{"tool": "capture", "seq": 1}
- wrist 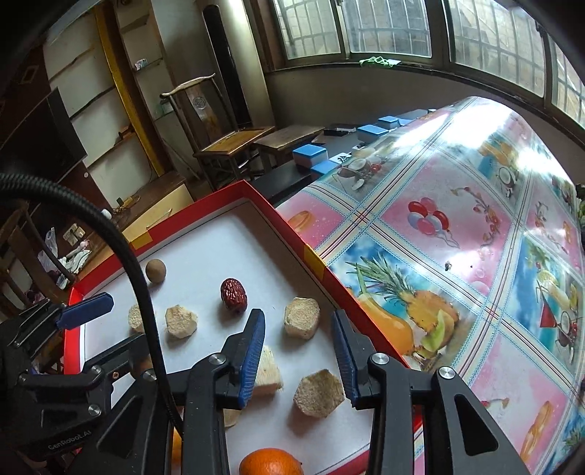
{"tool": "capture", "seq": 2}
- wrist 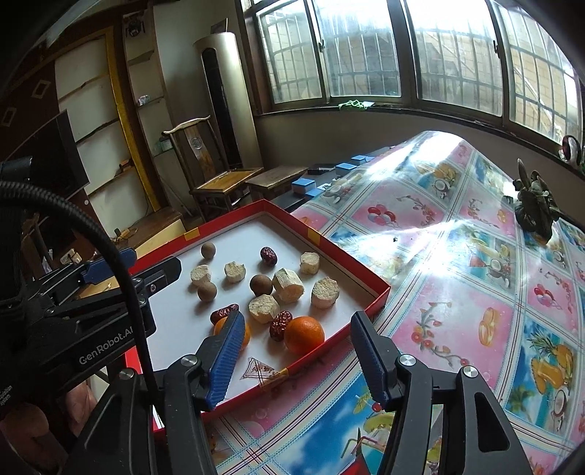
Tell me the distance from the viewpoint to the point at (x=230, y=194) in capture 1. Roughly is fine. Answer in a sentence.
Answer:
Its depth is about 23 cm.
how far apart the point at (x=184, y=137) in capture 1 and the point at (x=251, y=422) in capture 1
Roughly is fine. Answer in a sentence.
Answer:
They're about 193 cm apart.
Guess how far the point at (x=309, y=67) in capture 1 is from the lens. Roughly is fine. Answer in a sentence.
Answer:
The point at (x=309, y=67) in capture 1 sits about 113 cm away.
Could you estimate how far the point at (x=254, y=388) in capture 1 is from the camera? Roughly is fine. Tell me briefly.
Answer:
About 11 cm from the camera.
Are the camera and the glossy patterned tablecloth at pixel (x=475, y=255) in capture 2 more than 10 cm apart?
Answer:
yes
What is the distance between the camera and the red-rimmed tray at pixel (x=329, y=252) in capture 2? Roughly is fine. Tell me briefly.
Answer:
Roughly 27 cm.
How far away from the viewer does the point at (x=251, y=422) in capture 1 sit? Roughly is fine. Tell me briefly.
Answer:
Somewhere near 11 cm.
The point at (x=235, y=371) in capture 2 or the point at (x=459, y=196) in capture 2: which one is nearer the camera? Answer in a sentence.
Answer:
I'd say the point at (x=235, y=371) in capture 2.
